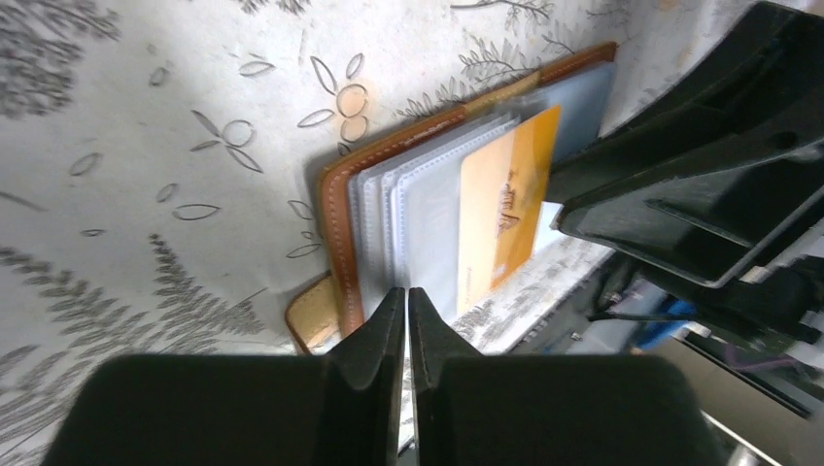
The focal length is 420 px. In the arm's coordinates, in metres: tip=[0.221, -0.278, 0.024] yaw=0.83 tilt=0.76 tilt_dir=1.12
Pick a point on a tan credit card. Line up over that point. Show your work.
Tan credit card: at (504, 172)
Spot straight below the gripper: (382, 269)
Offset right in the picture ≈ 0.049 m
Offset up in the picture ≈ 0.028 m
Picture right, in the arm's axes = (cos(yaw), sin(yaw)) = (cos(0.83), sin(0.83)) = (0.675, 0.738)
Picture up, in the arm's axes = (-sin(yaw), cos(yaw)) = (-0.738, 0.675)
Move = offset right * picture right + offset up * picture up = 0.049 * (0.675, 0.738) + 0.028 * (-0.738, 0.675) = (0.012, 0.055) m
New position = tip + move = (0.221, -0.278) + (0.012, 0.055) = (0.233, -0.223) m
Distance to move = sqrt(0.012^2 + 0.055^2) = 0.056 m
Lined up to begin with (within 0.02 m)? 0.056 >= 0.02, so no
